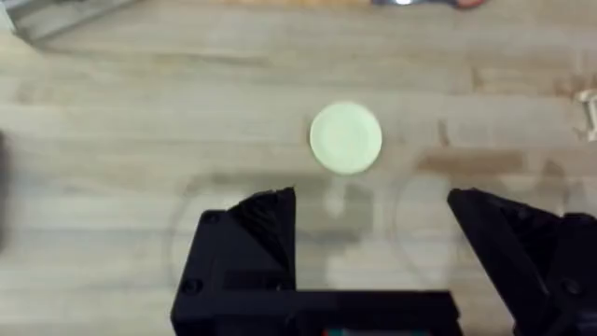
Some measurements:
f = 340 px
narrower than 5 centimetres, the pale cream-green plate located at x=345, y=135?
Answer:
No.
